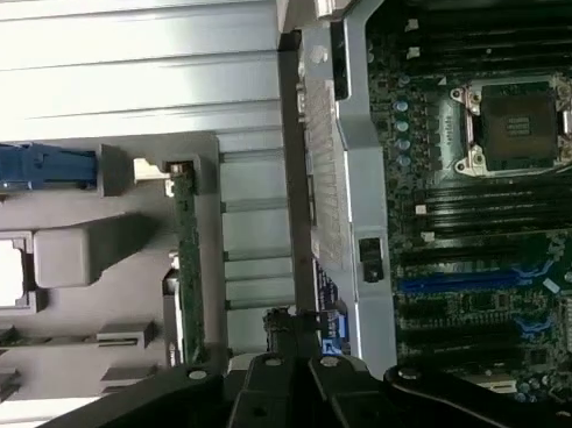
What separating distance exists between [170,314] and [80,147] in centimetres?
15.9

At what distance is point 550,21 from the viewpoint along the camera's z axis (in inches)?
13.90

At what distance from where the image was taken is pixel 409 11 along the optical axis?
0.340 metres

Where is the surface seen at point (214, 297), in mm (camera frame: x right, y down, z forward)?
(-57, 67, 370)

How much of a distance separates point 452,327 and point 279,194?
17.1cm

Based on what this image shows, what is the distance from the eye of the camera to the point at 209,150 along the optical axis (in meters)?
0.361

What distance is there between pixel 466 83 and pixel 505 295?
169 millimetres

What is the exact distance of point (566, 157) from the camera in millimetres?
360

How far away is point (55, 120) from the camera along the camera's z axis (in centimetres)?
35.6

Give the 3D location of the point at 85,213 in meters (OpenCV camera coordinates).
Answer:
(-0.160, -0.001, 0.359)

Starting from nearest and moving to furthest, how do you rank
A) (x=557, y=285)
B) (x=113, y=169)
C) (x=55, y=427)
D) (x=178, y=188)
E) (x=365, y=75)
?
(x=55, y=427) → (x=365, y=75) → (x=178, y=188) → (x=113, y=169) → (x=557, y=285)

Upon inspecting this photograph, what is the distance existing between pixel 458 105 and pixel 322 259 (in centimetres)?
16.4

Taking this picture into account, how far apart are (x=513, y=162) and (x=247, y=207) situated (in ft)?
0.689

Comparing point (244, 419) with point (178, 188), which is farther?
point (178, 188)

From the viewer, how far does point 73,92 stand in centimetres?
35.5

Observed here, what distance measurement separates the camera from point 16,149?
0.690ft

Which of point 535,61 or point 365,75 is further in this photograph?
point 535,61

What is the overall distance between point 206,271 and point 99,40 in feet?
0.671

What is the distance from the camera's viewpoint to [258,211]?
36.8 centimetres

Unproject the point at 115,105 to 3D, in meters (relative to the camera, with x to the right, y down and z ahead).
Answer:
(-0.136, -0.087, 0.358)

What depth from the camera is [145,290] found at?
365 millimetres

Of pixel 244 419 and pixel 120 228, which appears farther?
pixel 120 228

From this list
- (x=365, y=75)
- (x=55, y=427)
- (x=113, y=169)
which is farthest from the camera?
(x=113, y=169)
